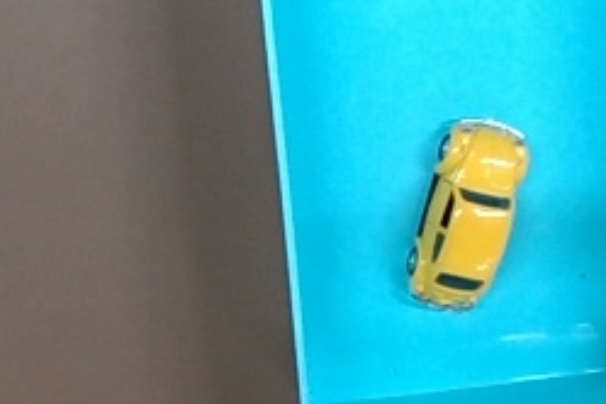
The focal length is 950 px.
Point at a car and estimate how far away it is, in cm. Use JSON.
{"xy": [468, 249], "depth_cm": 52.7}
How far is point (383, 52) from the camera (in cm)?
53.9
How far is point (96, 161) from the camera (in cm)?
55.2
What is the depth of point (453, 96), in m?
0.544
